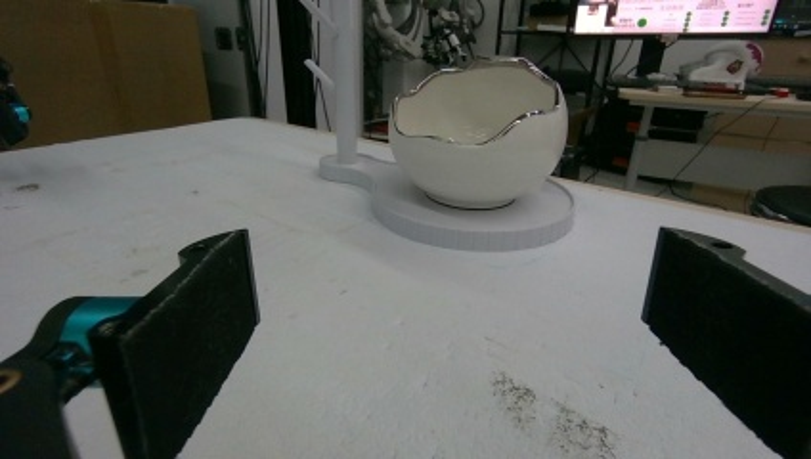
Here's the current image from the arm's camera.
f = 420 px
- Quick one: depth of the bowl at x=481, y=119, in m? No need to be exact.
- 0.34 m
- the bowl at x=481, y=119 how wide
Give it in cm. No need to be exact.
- 12 cm
